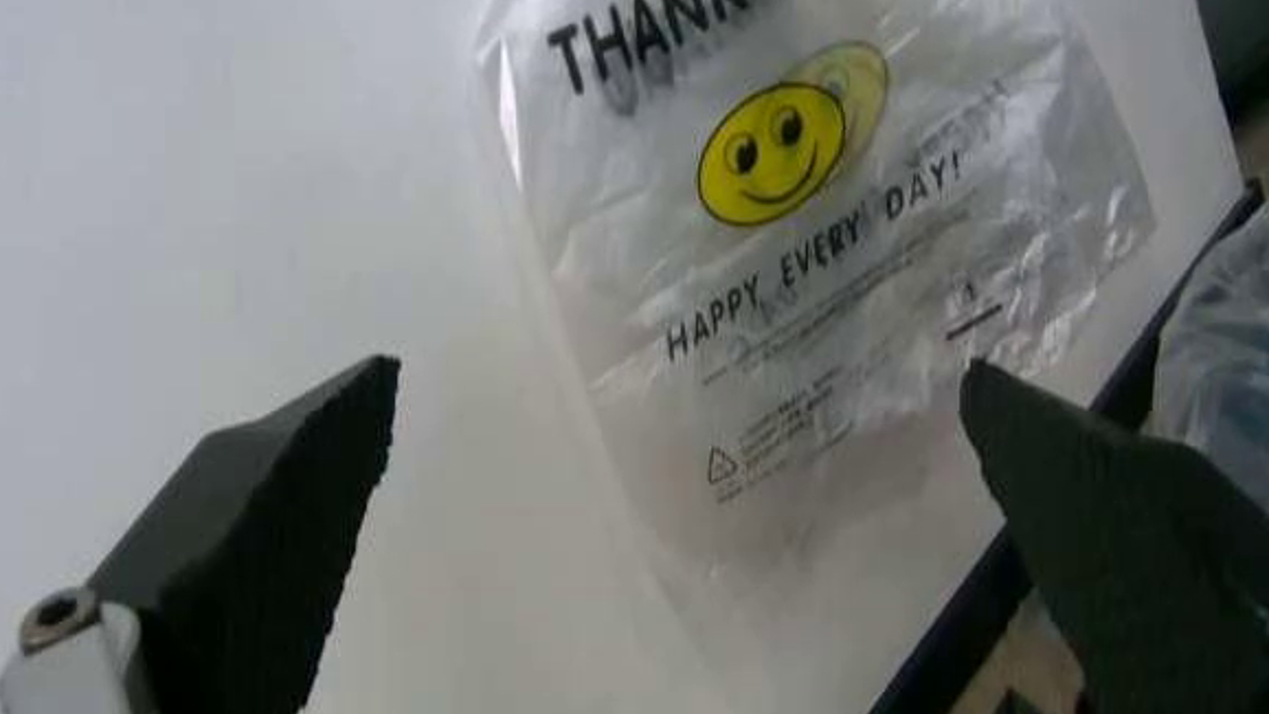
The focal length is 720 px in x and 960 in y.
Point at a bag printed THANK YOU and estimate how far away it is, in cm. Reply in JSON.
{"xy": [798, 244], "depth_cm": 45.4}
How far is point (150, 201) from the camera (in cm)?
35.3
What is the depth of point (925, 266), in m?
0.462
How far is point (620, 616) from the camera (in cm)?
45.6
